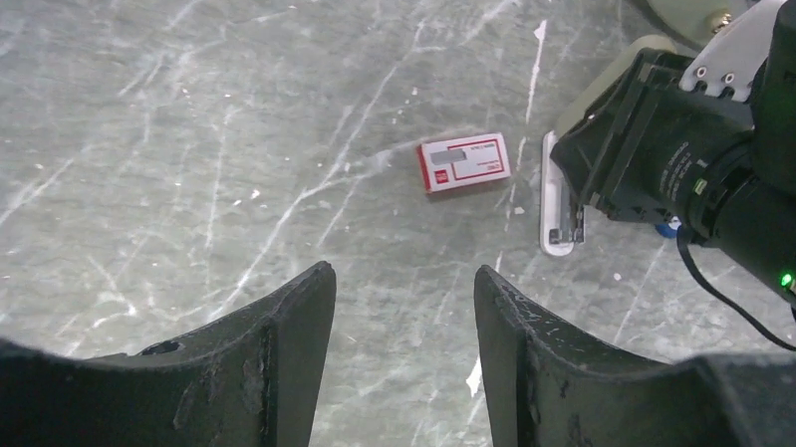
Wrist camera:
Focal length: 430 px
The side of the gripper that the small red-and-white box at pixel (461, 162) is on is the right.
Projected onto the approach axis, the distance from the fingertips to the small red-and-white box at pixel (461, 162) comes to 0.164m.
